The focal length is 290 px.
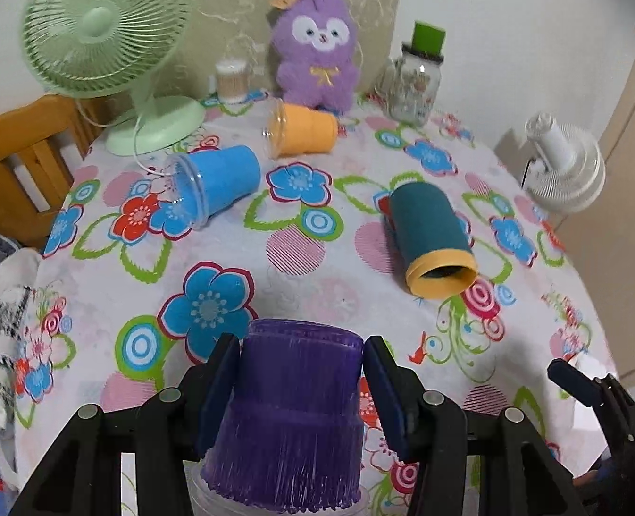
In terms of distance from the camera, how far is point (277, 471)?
76 mm

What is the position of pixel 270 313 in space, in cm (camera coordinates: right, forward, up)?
(-3.8, 23.0, -4.5)

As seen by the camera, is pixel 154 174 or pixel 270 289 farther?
pixel 154 174

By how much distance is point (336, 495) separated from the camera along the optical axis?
0.250ft

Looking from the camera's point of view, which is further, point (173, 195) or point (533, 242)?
point (533, 242)

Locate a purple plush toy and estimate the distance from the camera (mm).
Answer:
[317,54], 365 mm

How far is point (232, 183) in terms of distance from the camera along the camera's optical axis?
26.0cm

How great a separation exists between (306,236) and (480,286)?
18.9 centimetres

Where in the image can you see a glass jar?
(416,82)

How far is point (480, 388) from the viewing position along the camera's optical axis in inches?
8.17

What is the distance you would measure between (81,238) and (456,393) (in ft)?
1.350

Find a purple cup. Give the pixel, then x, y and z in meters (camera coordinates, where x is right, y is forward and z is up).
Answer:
[291,422], at (-0.008, 0.088, -0.056)

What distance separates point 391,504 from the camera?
149 millimetres

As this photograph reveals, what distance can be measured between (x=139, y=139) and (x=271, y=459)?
42.7cm

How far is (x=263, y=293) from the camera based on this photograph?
9.46 inches

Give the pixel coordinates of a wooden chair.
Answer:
[8, 162]

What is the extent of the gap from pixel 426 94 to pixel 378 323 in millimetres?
391

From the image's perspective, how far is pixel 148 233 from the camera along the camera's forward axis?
0.865 ft

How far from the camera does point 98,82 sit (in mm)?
217

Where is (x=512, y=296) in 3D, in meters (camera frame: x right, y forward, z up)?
(0.218, 0.268, -0.040)

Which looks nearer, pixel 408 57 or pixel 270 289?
pixel 270 289

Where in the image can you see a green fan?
[107, 30]

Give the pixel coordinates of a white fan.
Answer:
(563, 162)
